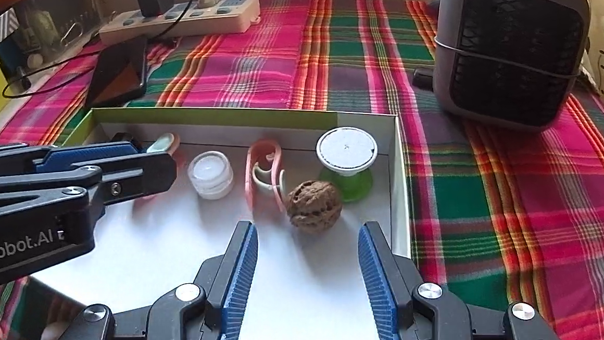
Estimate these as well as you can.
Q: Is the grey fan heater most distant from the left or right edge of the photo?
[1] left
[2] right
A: [1]
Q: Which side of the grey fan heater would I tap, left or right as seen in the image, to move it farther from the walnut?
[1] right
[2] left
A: [2]
